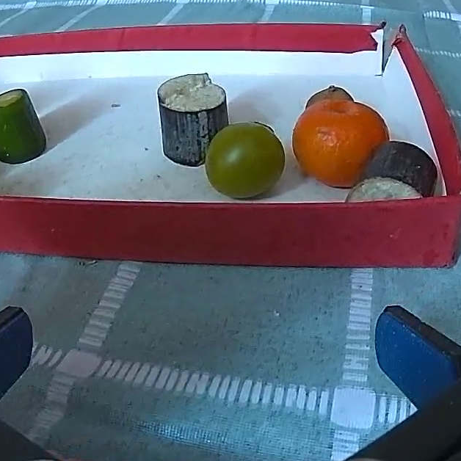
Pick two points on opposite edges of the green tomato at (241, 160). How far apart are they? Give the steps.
Physical size ≈ 3.5 cm
Opposite edges: (205, 160), (285, 160)
Apparent size = 285 − 205 = 80 px
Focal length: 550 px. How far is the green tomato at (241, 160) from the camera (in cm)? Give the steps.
Distance from the camera = focal length × physical size / apparent size = 550 × 3.5 / 80 = 24.1 cm
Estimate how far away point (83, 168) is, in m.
0.277
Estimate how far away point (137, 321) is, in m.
0.192
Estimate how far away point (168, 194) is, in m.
0.255
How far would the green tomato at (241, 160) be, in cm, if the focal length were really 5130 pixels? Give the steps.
Distance from the camera = focal length × physical size / apparent size = 5130 × 3.5 / 80 = 224.4 cm
